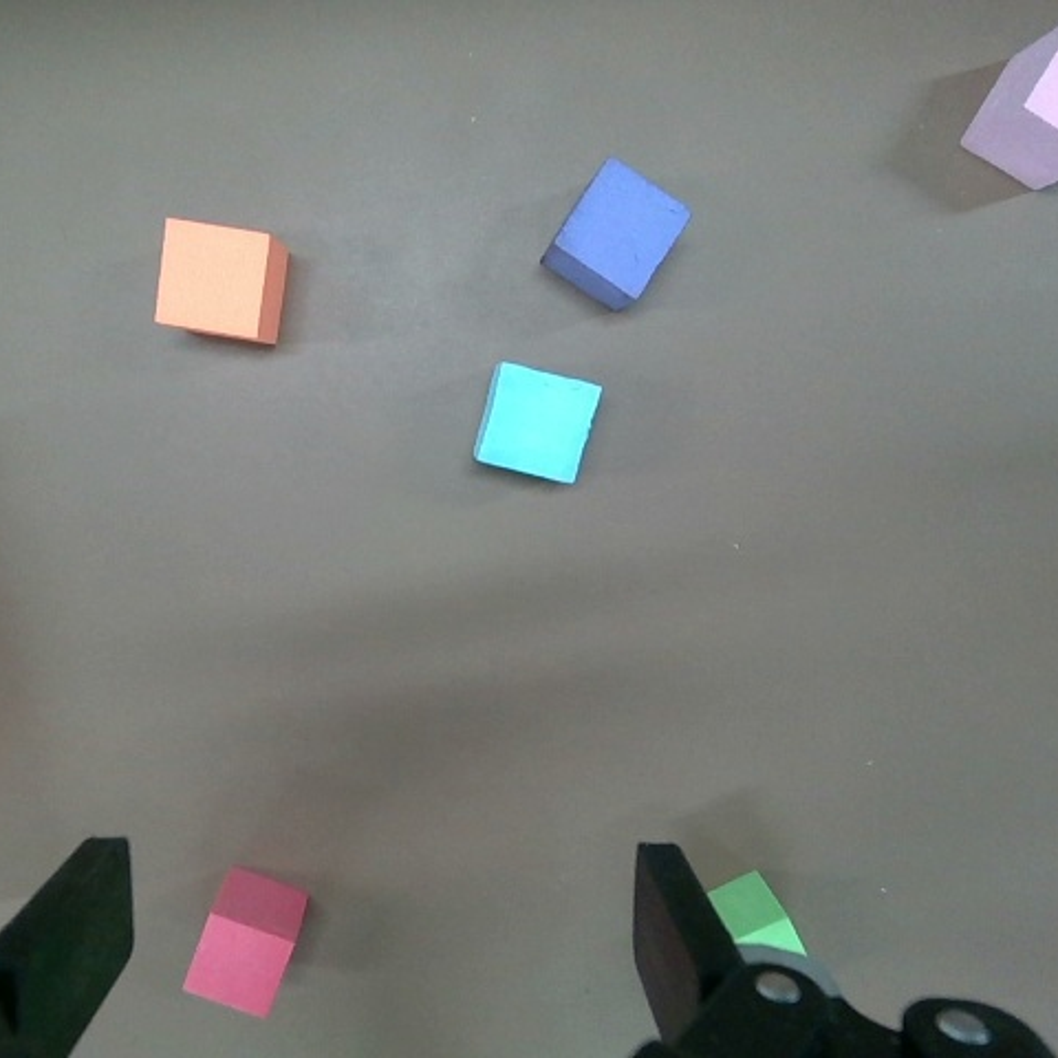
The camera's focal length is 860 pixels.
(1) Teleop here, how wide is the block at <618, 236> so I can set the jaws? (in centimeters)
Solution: Looks like 5.9 centimeters.
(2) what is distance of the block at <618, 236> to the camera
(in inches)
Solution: Around 18.9 inches.
